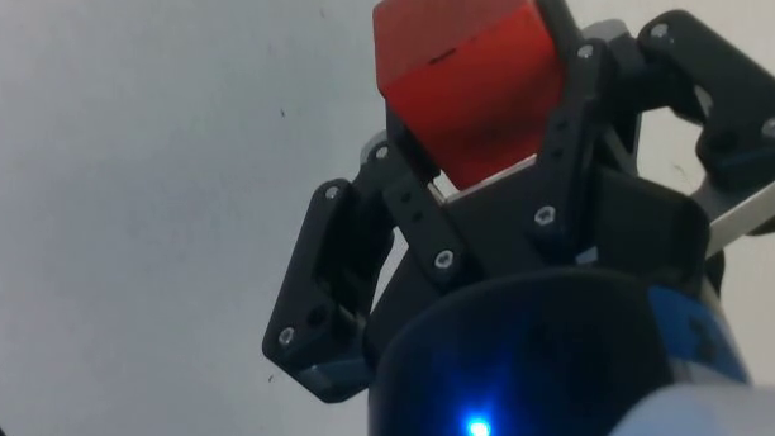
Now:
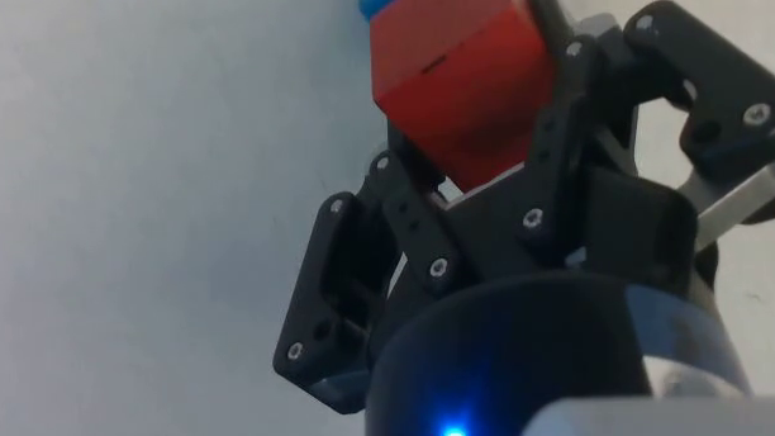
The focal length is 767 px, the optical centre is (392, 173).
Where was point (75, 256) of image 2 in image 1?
[64, 70]
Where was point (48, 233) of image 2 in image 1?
[42, 41]
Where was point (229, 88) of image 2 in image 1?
out of view
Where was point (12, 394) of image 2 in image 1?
out of view
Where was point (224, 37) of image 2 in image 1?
out of view
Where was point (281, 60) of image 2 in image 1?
out of view
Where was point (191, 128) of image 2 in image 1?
out of view
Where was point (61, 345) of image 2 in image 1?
[29, 171]
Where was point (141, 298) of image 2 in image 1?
[123, 124]
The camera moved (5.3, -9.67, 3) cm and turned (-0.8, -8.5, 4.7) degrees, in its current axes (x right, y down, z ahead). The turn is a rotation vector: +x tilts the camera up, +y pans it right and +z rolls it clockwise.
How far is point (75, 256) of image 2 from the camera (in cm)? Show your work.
Same point in image 1: (64, 70)
Lens distortion: small
With the camera's turn undone = (64, 70) rotated by (0.8, 8.5, -4.7) degrees = (184, 86)
Disparity in y = 86 − 256 = -170 px
Pixels from centre = 86 − 173 = -87 px
Depth = (focal length × move down − pixels from centre × move ahead) ÷ disparity = (767 × (-9.67) − (-87) × 3) ÷ (-170) = (-7416.89 − (-261)) ÷ (-170) = -7155.89 ÷ (-170) = 42.1 cm
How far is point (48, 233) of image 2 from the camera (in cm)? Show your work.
Same point in image 1: (42, 41)
Lens distortion: small
With the camera's turn undone = (42, 41) rotated by (0.8, 8.5, -4.7) degrees = (162, 61)
Disparity in y = 61 − 233 = -172 px
Pixels from centre = 61 − 173 = -112 px
Depth = (focal length × move down − pixels from centre × move ahead) ÷ disparity = (767 × (-9.67) − (-112) × 3) ÷ (-172) = (-7416.89 − (-336)) ÷ (-172) = -7080.89 ÷ (-172) = 41.2 cm
